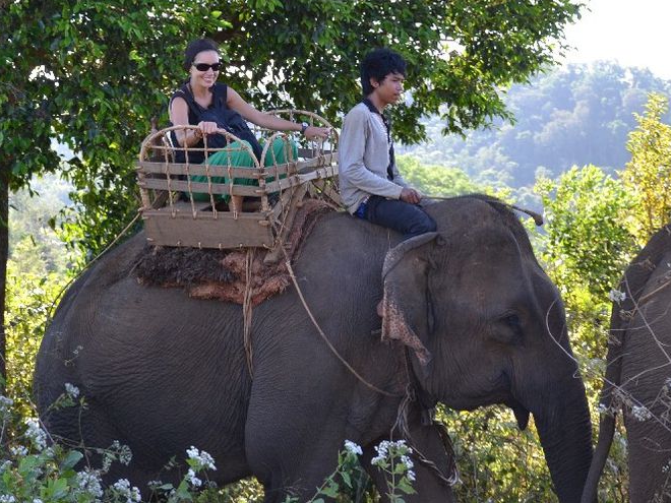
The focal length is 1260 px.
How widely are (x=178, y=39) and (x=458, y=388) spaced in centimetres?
402

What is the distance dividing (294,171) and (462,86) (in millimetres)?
5502

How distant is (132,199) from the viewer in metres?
10.7

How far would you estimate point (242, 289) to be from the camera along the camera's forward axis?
605 cm

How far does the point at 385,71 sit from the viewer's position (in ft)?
20.0

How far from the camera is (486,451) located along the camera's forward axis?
24.7 feet

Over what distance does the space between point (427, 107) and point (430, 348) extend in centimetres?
581

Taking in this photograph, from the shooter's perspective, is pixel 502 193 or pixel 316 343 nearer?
pixel 316 343

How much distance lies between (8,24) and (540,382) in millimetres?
4774

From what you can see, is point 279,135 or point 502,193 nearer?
point 279,135

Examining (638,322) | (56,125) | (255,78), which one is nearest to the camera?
(638,322)

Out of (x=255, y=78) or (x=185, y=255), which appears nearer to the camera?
(x=185, y=255)

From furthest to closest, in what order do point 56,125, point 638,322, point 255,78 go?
point 255,78
point 56,125
point 638,322

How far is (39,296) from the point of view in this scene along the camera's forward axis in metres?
11.1

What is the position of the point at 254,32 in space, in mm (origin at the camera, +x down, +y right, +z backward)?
(-1790, -658, -10201)

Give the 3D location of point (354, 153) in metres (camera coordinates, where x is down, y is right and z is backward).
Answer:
(-0.47, 0.09, -6.02)

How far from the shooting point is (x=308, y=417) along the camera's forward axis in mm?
5770

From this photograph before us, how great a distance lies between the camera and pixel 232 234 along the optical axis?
5.96 m

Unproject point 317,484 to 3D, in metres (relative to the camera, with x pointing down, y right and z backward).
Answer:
(1.07, -0.08, -5.80)

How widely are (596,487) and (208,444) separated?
1.91 meters

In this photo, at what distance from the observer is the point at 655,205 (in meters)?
13.6

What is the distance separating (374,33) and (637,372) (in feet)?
17.6

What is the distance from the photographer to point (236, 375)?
6.13m
